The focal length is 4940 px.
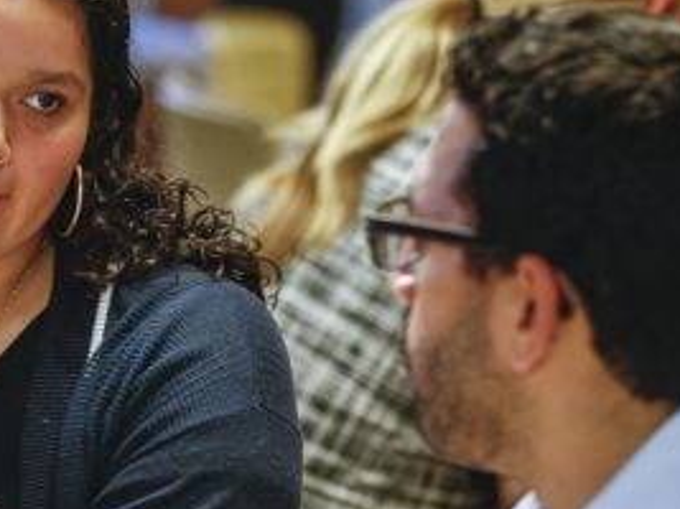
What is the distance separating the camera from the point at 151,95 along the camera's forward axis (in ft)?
14.4

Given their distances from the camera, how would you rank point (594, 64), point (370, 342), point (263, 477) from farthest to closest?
point (370, 342), point (263, 477), point (594, 64)

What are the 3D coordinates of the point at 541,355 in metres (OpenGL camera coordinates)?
(0.12, -0.06, -3.02)

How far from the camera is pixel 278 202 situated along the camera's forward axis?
19.2ft

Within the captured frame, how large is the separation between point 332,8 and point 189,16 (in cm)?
431

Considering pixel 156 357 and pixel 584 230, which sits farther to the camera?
pixel 156 357

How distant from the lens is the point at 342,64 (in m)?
5.99

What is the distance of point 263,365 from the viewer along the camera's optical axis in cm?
404

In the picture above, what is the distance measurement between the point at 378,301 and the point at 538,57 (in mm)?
2576

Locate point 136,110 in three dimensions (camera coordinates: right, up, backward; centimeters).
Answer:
(-18, 13, -432)

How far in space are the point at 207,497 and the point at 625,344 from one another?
3.12 ft

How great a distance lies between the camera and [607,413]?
304cm

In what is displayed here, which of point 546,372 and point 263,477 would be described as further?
point 263,477

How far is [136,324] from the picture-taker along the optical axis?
409 centimetres

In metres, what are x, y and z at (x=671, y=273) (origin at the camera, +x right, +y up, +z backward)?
(0.19, -0.01, -2.92)

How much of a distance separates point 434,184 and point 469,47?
9cm

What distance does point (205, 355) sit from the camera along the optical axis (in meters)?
4.02

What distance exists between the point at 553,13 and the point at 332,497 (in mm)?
2528

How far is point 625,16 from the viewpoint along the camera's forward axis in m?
2.98

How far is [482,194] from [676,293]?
14 cm

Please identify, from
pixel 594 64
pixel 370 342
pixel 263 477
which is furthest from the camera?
pixel 370 342

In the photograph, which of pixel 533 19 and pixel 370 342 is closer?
pixel 533 19

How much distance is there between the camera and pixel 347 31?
19473 millimetres
